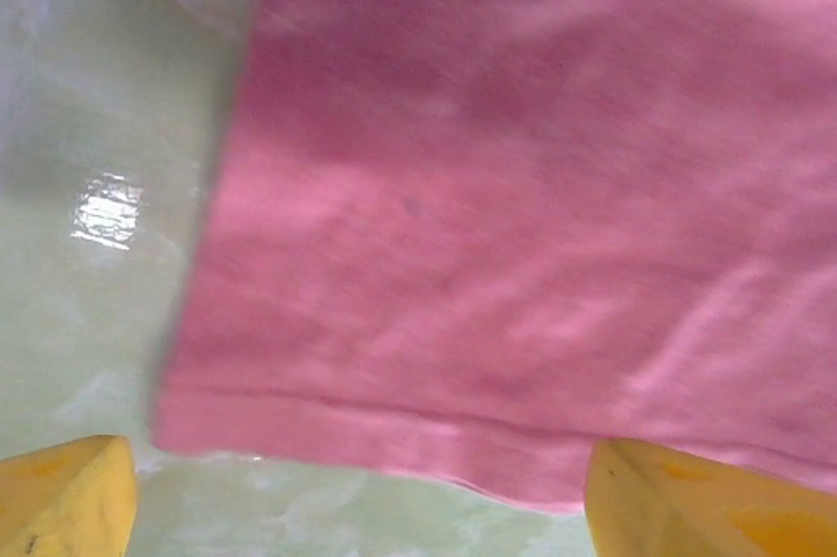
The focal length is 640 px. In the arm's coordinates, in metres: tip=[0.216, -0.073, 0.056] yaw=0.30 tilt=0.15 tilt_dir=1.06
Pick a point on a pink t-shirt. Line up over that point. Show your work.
Pink t-shirt: pixel (547, 165)
Spot straight below the gripper: (337, 283)
Offset right in the image ≈ 0.042 m
Offset up in the image ≈ 0.026 m
Image right, in the arm's axes = (cos(yaw), sin(yaw)) = (cos(0.30), sin(0.30)) = (0.955, 0.296)
Image up, in the arm's axes = (-sin(yaw), cos(yaw)) = (-0.296, 0.955)
Move = offset right × image right + offset up × image up = 0.042 × (0.955, 0.296) + 0.026 × (-0.296, 0.955) = (0.032, 0.037) m
Goal = tip + move = (0.216, -0.073) + (0.032, 0.037) = (0.248, -0.036) m
Length of the move = √(0.032² + 0.037²) = 0.049 m
Lined up before the move (within 0.02 m)? 0.049 ≥ 0.02, so no
